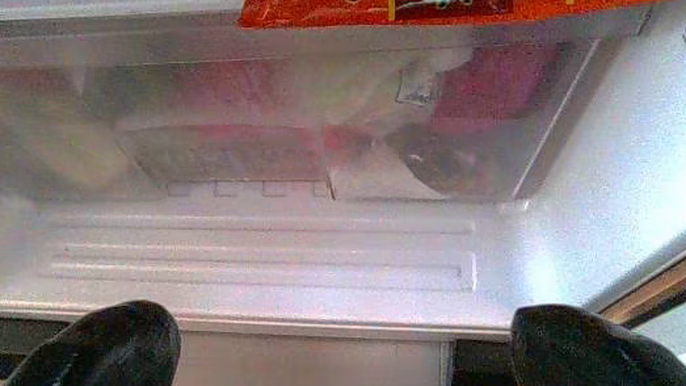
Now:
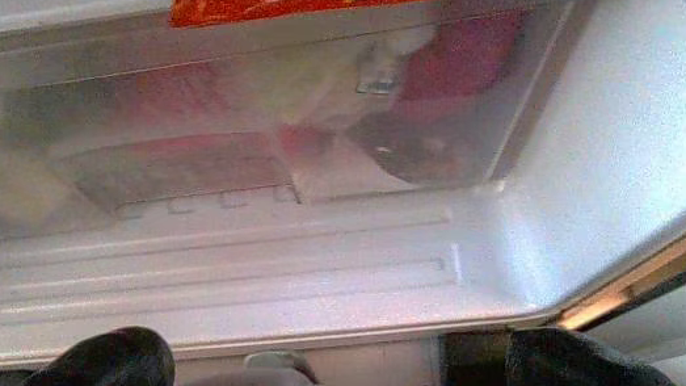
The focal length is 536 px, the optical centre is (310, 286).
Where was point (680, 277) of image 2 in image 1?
[670, 302]
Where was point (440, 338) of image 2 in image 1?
[450, 342]
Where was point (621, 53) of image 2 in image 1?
[639, 90]
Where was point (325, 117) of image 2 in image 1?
[366, 121]
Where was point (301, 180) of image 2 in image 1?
[337, 178]
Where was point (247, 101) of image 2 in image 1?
[296, 99]
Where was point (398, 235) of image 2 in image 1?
[422, 240]
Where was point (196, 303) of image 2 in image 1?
[227, 280]
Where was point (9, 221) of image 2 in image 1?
[71, 185]
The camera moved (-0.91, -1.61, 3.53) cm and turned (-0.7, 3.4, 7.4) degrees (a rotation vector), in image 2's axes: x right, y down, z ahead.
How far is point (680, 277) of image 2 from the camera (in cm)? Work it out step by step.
Same point in image 1: (670, 302)
Lens distortion: small
Without the rotation = (670, 302) rotated by (0.7, -3.4, -7.4) degrees = (624, 252)
Shift in x = 624 - 680 = -56 px
Pixels from centre = 624 - 310 = 314 px
Depth = (focal length * move right - pixels from centre * move ahead) / shift = (536 * (-0.91) - 314 * 3.53) / (-56) = (-487.76 - 1108.42) / (-56) = -1596.18 / (-56) = 28.5 cm
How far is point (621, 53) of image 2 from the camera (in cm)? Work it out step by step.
Same point in image 1: (639, 90)
Lens distortion: small
Without the rotation = (639, 90) rotated by (0.7, -3.4, -7.4) degrees = (571, 51)
Shift in x = 571 - 621 = -50 px
Pixels from centre = 571 - 310 = 261 px
Depth = (focal length * move right - pixels from centre * move ahead) / shift = (536 * (-0.91) - 261 * 3.53) / (-50) = (-487.76 - 921.33) / (-50) = -1409.09 / (-50) = 28.2 cm
